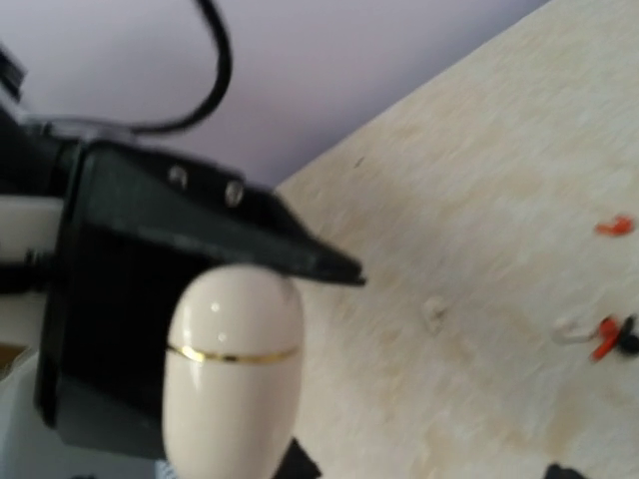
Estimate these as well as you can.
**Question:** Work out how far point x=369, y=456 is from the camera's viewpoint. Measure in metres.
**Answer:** roughly 0.373 m

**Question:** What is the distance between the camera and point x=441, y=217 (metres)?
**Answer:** roughly 0.520 m

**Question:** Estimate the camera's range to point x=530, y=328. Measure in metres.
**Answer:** roughly 0.373 m

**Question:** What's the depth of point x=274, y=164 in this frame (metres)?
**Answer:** roughly 0.811 m

